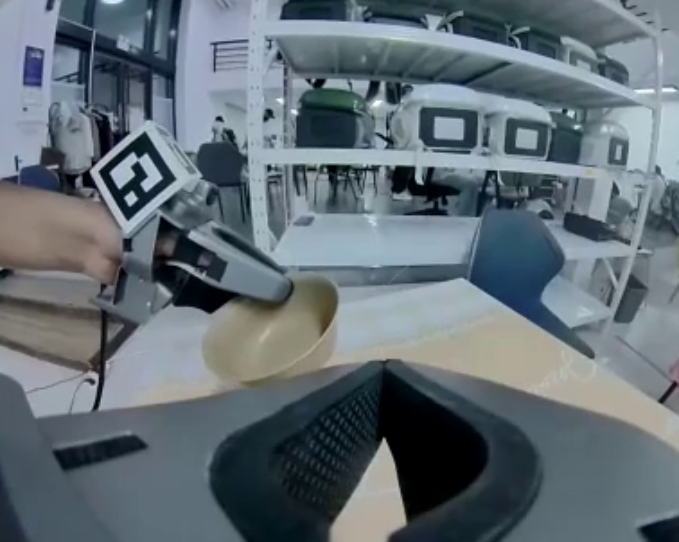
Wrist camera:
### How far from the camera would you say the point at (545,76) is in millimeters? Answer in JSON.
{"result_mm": 768}

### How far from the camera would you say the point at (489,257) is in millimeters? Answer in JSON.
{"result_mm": 917}

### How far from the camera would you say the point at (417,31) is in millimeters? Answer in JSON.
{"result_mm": 644}

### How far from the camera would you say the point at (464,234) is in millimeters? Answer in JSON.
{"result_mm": 1243}

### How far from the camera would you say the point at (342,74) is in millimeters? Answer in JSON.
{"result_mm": 1174}

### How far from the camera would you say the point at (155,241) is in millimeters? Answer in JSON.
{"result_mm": 192}

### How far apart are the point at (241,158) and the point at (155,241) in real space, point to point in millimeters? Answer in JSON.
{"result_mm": 2476}

